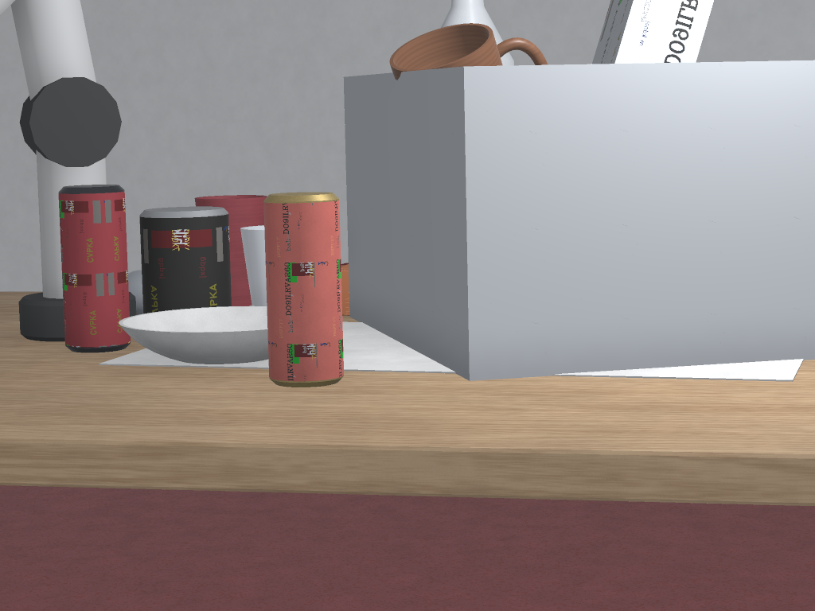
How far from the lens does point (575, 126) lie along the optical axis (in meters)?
1.242

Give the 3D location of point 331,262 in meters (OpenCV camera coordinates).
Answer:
(-0.053, -0.030, 1.226)

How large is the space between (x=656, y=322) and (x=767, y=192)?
0.126 metres

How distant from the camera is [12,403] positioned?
1190 mm

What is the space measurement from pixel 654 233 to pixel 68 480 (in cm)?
46.1

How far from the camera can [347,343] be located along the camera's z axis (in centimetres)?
144.3

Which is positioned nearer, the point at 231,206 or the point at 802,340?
the point at 802,340

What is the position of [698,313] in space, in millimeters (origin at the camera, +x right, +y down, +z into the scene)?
(211, 6, 1280)

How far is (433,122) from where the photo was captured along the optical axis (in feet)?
4.280

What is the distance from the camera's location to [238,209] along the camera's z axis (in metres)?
1.639

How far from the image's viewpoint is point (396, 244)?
143.6cm

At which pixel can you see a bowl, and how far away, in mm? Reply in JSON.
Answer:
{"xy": [204, 342], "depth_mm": 1303}

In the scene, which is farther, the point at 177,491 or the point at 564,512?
the point at 177,491

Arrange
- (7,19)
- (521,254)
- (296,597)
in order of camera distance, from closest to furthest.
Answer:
(521,254) → (296,597) → (7,19)

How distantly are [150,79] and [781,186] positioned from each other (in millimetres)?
5078

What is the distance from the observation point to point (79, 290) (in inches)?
55.89

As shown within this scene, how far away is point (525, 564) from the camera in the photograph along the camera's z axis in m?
3.208

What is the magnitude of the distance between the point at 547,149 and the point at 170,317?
370 millimetres
